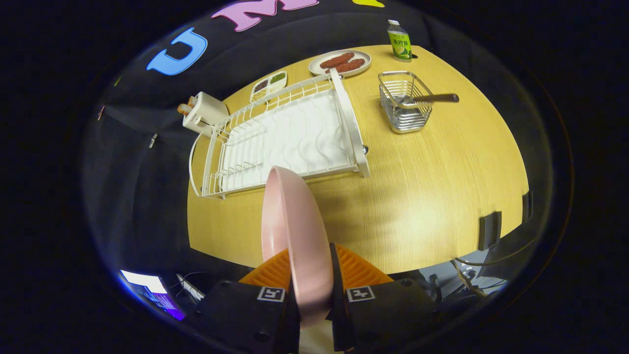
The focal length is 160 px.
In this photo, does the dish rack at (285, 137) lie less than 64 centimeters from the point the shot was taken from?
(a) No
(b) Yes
b
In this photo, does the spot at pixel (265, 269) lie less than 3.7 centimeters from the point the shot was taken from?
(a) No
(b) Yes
a
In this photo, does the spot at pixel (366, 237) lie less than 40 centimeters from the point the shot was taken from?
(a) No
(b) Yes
b
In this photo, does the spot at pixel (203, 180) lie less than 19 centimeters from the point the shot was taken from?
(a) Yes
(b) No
b
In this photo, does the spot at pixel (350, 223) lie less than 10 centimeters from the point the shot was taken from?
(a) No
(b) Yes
a
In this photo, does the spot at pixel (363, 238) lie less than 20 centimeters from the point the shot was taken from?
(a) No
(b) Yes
a
